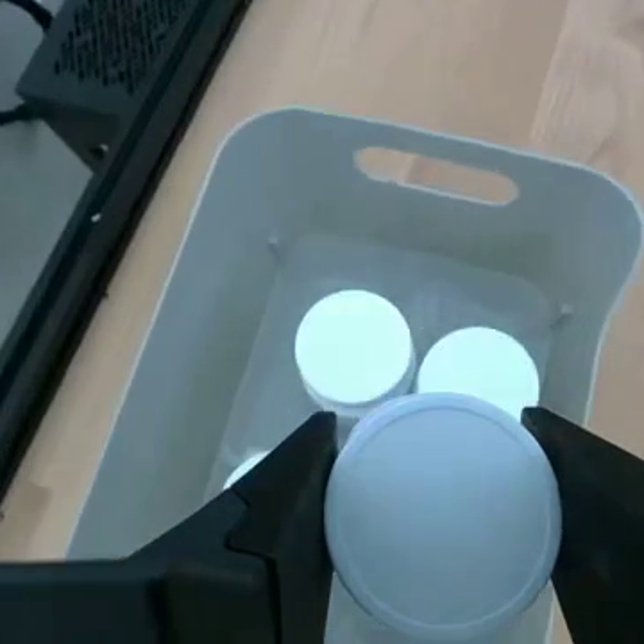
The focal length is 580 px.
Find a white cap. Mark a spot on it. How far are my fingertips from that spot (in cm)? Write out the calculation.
Where the fingertips would meet: pixel (425, 429), depth ≈ 11.0 cm
White cap: pixel (476, 364), depth ≈ 17.5 cm
Forward = object depth - fingertip depth = 17.5 - 11.0 = 6.5 cm
Right of the fingertips ≈ 2.2 cm
Down from the fingertips ≈ -0.8 cm
Total distance = √(forward² + right² + down²) = √(6.5² + 2.2² + (-0.8)²) = 6.9 cm
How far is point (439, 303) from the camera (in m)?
0.259
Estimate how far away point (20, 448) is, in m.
0.246
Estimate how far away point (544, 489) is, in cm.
8.6
